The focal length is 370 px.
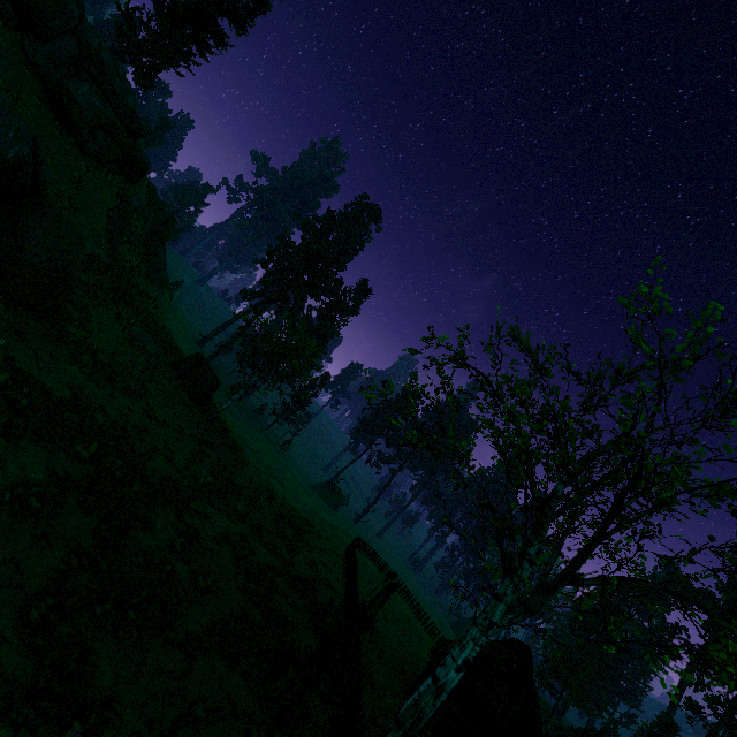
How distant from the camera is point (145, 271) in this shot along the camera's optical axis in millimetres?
32938

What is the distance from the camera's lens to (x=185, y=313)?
7662 centimetres

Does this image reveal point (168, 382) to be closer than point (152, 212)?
Yes

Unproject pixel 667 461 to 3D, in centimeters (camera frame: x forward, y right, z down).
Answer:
(713, 578, 179)

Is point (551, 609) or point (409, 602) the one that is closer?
point (551, 609)

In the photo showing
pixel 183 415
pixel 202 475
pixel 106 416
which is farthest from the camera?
pixel 183 415

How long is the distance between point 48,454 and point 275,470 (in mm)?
37294

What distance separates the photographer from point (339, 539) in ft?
126

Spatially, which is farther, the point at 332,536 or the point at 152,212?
the point at 332,536

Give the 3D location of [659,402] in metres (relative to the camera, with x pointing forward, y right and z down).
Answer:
(10.93, 8.62, 1.01)

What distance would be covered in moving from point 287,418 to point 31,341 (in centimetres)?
5915

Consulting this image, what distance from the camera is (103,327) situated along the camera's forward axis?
19.7 metres

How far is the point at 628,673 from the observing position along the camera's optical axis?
74.9 m

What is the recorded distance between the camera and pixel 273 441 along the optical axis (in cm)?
7006

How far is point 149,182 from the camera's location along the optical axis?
3198 centimetres

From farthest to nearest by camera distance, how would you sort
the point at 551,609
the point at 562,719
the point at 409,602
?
1. the point at 562,719
2. the point at 409,602
3. the point at 551,609

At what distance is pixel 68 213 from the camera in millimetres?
21031

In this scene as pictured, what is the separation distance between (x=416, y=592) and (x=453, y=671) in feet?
211

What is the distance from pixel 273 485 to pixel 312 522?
225 inches

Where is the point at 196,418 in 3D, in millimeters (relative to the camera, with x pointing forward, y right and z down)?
(25062, -11709, 3407)

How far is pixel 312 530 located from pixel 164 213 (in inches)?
1319

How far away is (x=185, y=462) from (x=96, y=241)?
15903 mm

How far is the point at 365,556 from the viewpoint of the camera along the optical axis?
40656 millimetres
